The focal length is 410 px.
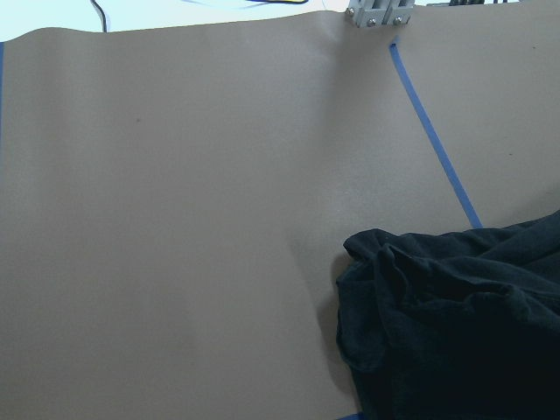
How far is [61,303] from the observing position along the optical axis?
0.30 meters

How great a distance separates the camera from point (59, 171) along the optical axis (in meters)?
0.34

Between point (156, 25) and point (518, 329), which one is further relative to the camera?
point (156, 25)

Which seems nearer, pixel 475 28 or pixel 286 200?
pixel 286 200

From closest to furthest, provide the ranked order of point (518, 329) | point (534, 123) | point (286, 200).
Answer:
1. point (518, 329)
2. point (286, 200)
3. point (534, 123)

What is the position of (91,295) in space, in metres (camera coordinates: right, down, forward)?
(-0.141, 0.062, 0.304)

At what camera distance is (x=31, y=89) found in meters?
0.38

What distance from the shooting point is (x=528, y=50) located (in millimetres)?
483

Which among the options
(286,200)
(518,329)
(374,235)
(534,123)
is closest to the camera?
(518,329)

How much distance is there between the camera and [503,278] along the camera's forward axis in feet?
1.02

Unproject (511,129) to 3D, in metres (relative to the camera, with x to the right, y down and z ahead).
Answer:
(0.242, -0.086, 0.425)

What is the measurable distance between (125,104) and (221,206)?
0.14m

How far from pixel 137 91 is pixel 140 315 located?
0.702ft

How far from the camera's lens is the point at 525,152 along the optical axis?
1.358 ft

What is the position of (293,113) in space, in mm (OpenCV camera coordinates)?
(13, -98, 400)

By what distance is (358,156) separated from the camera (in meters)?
0.39

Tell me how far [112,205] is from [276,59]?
22.4 centimetres

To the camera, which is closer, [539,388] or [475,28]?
[539,388]

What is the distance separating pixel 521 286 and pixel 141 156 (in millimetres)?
329

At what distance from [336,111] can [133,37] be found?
0.729ft

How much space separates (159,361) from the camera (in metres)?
0.29

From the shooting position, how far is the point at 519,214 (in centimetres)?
38.1

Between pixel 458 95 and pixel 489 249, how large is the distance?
0.603 feet
